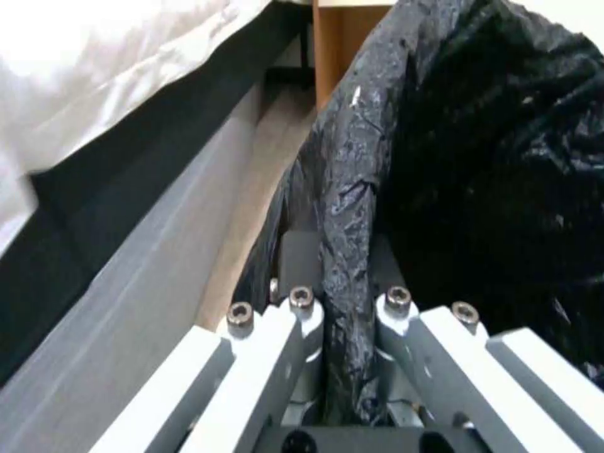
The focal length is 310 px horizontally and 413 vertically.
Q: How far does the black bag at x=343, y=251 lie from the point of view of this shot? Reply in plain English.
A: 9.6 centimeters from the camera.
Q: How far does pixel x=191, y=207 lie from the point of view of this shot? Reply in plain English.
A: 51.2 centimeters from the camera.
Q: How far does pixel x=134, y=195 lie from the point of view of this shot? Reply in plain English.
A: 40.1 centimeters from the camera.
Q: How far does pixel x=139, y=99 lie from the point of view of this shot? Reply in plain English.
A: 35.6 centimeters from the camera.
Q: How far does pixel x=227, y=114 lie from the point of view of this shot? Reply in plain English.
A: 62.3 centimeters from the camera.
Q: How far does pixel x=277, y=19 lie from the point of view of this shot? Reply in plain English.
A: 78.8 centimeters from the camera.
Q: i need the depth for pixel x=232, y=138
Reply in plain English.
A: Around 69.7 centimeters.
